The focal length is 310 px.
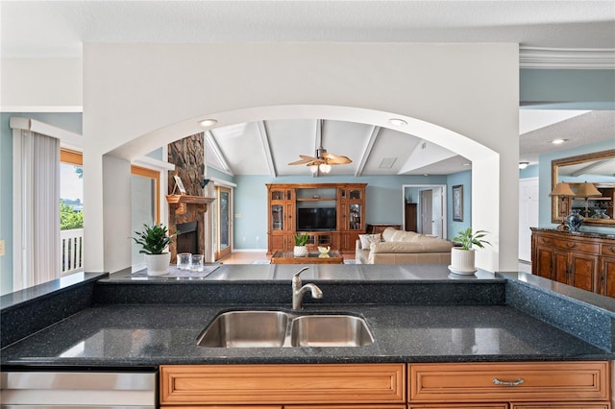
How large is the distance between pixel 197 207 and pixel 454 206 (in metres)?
6.65

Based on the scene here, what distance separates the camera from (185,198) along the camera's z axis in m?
4.21

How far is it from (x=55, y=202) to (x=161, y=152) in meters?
1.30

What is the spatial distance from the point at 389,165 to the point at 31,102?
7.29m

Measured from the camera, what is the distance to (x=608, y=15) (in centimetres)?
153

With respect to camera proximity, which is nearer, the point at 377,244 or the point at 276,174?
the point at 377,244

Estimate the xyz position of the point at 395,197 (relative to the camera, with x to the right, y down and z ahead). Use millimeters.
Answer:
(2510, -206, 8820)

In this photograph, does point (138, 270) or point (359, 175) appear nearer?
point (138, 270)

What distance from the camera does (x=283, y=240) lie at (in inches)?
331

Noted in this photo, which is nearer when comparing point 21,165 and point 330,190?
point 21,165

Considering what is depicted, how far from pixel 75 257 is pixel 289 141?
4513 millimetres

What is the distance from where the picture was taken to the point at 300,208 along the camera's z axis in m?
8.59

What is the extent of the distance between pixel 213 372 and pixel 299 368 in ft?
1.05

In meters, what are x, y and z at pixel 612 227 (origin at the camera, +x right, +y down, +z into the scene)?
(3.77, 0.28, 3.82)

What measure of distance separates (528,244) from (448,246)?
393 centimetres

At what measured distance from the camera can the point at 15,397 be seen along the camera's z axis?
115 centimetres

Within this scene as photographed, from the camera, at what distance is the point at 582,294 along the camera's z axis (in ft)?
4.70

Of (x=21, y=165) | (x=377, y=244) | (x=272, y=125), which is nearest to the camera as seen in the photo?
(x=21, y=165)

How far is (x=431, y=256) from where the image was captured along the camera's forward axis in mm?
3854

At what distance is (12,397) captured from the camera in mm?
1149

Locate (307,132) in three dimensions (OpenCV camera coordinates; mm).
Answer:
(10, -1510, 6516)

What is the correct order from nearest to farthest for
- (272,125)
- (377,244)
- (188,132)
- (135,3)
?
(135,3) < (188,132) < (377,244) < (272,125)

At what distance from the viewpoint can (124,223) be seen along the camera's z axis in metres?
1.98
